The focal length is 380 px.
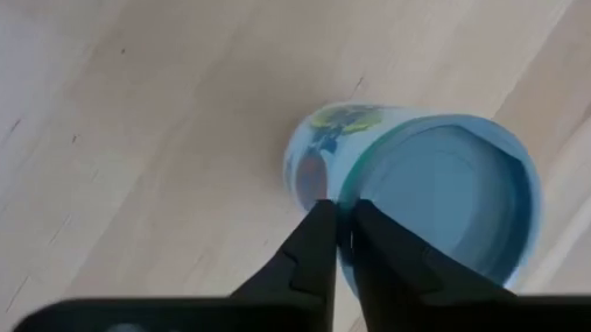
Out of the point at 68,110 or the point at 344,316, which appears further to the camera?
the point at 344,316

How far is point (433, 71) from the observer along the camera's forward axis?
199 mm

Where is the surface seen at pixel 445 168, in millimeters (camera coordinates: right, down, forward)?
(48, 1, 119)

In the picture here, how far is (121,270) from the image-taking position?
0.194 m

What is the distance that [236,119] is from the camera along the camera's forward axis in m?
0.190

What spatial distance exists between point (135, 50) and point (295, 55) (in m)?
0.077

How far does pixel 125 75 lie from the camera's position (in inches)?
7.10

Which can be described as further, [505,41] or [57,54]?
[505,41]

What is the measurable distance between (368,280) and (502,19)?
18.2 centimetres

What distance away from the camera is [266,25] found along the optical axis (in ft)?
0.607

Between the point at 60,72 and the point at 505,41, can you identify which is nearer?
the point at 60,72

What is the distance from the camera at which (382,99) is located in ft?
0.648

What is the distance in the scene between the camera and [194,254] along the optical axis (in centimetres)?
19.7

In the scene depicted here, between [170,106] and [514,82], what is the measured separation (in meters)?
0.185

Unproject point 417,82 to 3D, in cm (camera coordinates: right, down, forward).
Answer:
(6.5, -4.5, 19.9)

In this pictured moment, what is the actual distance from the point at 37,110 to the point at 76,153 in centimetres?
2.6

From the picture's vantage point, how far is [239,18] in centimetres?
18.3
